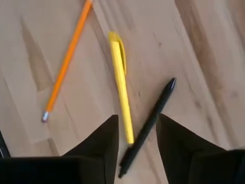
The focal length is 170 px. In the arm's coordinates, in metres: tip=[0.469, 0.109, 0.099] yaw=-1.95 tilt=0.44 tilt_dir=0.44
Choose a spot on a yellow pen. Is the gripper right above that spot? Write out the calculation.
Yellow pen: pixel (121, 87)
Where the gripper would land: (154, 103)
Offset right in the picture ≈ -0.039 m
Offset up in the picture ≈ 0.020 m
Picture right, in the arm's axes = (cos(yaw), sin(yaw)) = (cos(-1.95), sin(-1.95)) = (-0.370, -0.929)
Picture up, in the arm's axes = (-sin(yaw), cos(yaw)) = (0.929, -0.370)
Move = offset right * picture right + offset up * picture up = -0.039 * (-0.370, -0.929) + 0.020 * (0.929, -0.370) = (0.033, 0.029) m
Target = tip + move = (0.469, 0.109) + (0.033, 0.029) = (0.502, 0.138) m
Distance to move = sqrt(0.033^2 + 0.029^2) = 0.044 m
Lined up (within 0.02 m)? 0.044 >= 0.02, so no
